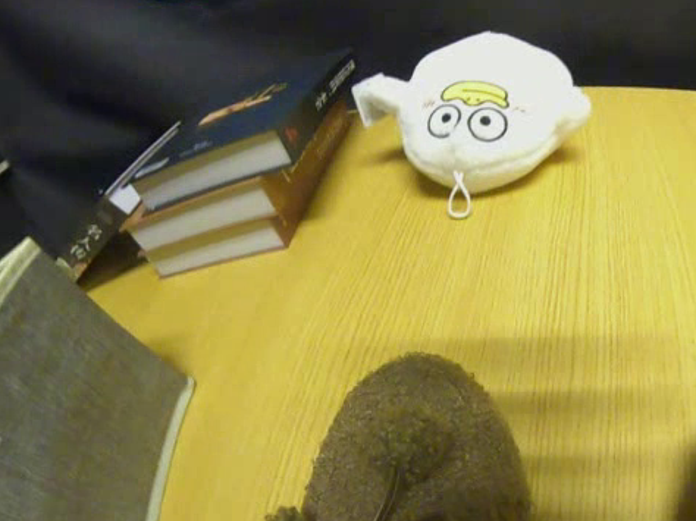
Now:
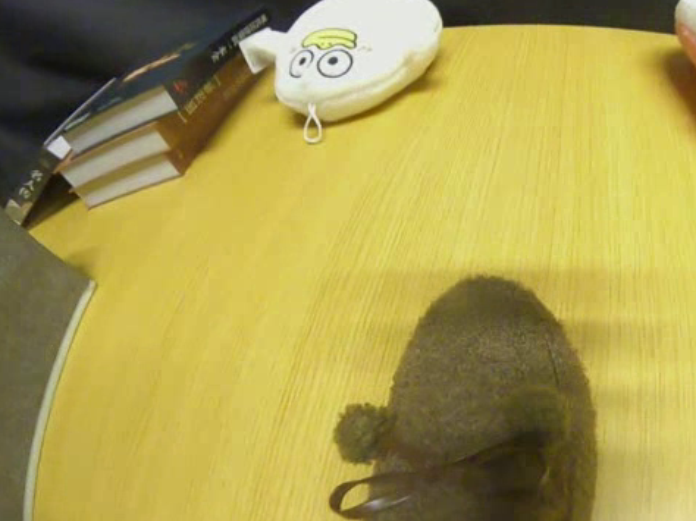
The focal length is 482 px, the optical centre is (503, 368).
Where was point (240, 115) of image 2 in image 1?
[339, 177]
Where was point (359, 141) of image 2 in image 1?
[504, 217]
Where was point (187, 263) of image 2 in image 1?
[330, 357]
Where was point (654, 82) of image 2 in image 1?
out of view
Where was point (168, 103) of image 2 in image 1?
[277, 155]
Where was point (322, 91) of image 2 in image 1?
[473, 157]
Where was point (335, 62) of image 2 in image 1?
[488, 122]
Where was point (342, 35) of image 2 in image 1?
[491, 91]
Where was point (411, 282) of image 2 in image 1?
[647, 391]
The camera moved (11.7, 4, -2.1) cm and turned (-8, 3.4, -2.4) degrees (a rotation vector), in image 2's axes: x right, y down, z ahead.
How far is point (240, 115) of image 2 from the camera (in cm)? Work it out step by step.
Match in image 1: (339, 177)
Lens distortion: too large to triangulate
Depth by eye ≈ 40.9 cm
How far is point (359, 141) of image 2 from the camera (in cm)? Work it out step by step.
Match in image 1: (504, 217)
Lens distortion: too large to triangulate
Depth by eye ≈ 35.3 cm
